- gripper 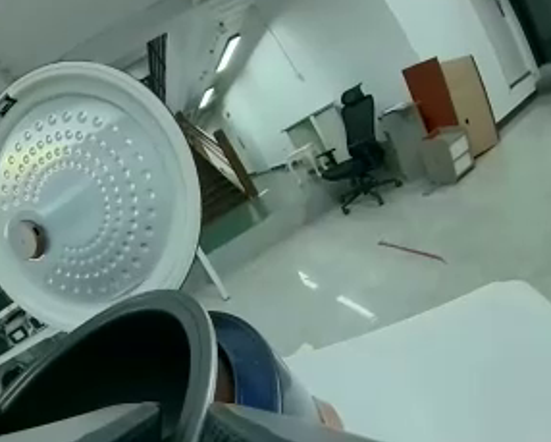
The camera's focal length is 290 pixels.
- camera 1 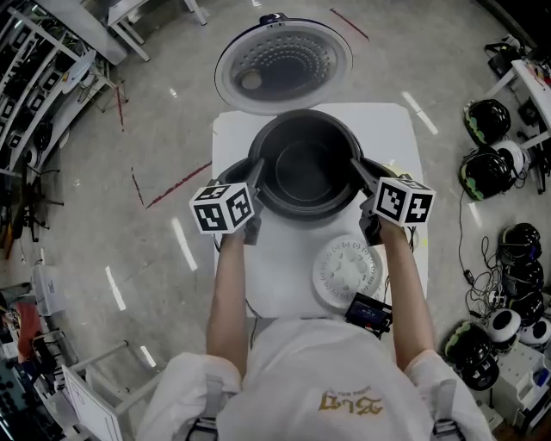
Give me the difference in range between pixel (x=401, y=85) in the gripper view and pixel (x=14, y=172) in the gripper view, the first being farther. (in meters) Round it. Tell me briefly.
About 2.6 m further away.
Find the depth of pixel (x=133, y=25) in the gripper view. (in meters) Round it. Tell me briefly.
Around 2.5 m.
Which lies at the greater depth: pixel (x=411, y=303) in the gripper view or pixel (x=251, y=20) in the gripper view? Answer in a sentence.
That's pixel (x=251, y=20) in the gripper view.
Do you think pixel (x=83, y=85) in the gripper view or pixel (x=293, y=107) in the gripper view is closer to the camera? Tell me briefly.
pixel (x=83, y=85) in the gripper view
